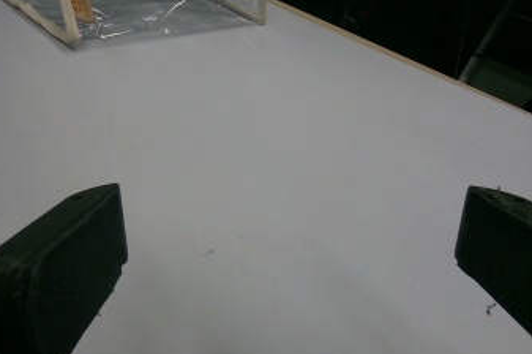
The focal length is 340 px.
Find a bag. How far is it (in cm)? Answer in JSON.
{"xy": [141, 7], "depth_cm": 40.9}
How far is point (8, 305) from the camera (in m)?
0.052
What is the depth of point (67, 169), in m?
0.194
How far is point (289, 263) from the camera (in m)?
0.173
